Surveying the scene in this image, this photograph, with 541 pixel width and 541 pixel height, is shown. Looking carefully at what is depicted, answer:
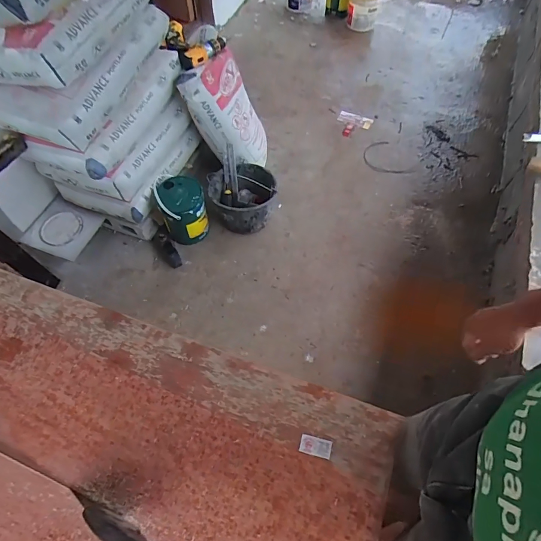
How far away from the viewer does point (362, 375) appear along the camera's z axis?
1.313 m

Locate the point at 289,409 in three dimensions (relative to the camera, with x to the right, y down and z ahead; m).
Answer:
(0.033, 0.244, 0.677)

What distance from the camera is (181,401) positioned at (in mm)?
699

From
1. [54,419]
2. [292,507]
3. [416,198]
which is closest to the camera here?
[292,507]

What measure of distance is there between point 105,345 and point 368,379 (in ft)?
2.905

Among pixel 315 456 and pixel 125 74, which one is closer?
pixel 315 456

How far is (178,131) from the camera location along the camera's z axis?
1.492 m

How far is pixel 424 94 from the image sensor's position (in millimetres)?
2019

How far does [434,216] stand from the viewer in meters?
1.641

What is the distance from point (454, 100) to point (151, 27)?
1.557 meters

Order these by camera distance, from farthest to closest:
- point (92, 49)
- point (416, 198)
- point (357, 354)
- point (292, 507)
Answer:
point (416, 198) → point (357, 354) → point (92, 49) → point (292, 507)

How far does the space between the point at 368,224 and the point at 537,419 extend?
1370 millimetres

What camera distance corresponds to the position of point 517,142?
5.758ft

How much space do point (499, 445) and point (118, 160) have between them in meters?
1.252

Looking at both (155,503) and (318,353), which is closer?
(155,503)

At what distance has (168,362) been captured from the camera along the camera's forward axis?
738 millimetres

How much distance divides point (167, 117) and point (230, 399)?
1.112 metres

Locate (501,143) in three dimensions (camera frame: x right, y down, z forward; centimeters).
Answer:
(110.2, -60.7, 183.3)

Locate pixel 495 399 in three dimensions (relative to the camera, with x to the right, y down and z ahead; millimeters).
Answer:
(277, 158, 472)

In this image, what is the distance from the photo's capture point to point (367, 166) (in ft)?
5.855

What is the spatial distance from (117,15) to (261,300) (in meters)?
0.976

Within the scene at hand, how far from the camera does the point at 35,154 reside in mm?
1238
